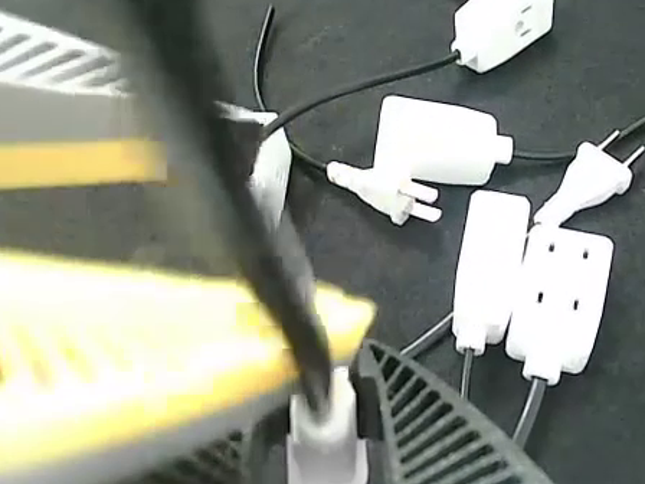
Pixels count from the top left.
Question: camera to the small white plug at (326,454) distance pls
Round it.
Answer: approximately 11 cm

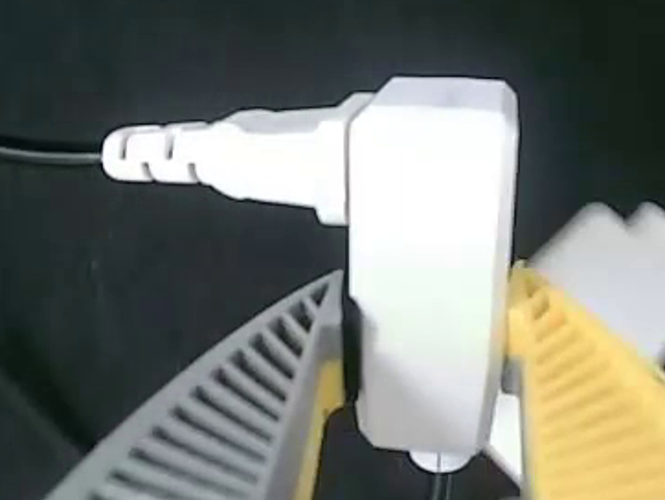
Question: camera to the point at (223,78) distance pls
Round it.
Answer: approximately 19 cm

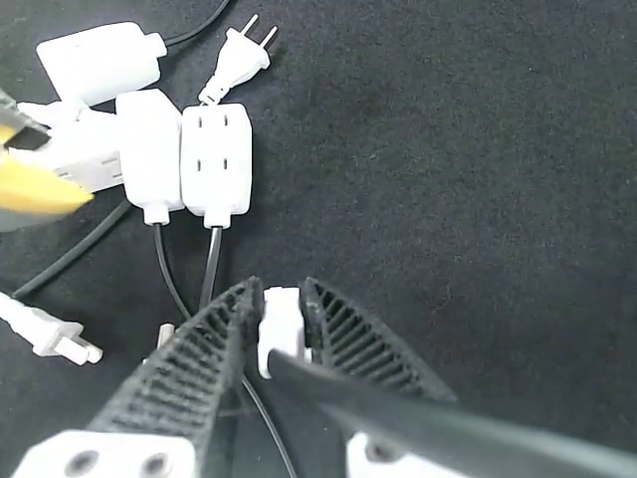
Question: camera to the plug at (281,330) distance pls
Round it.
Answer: approximately 12 cm

